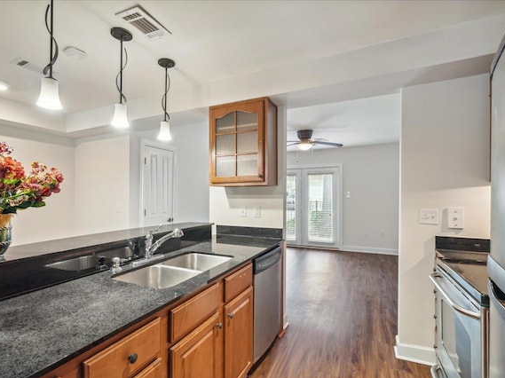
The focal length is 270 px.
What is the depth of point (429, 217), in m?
2.18
